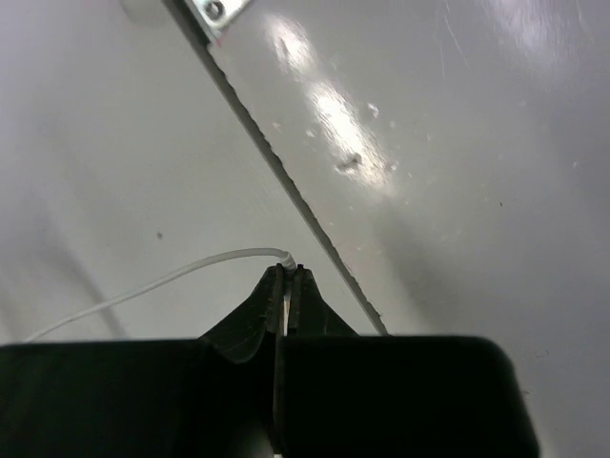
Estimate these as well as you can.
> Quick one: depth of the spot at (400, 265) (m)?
0.242 m.
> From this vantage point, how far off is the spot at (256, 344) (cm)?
7.4 cm.
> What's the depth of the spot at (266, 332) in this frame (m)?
0.083 m.
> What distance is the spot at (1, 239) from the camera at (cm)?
38.7 cm.
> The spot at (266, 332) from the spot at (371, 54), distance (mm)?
192 mm.
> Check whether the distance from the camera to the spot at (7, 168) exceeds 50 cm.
No.
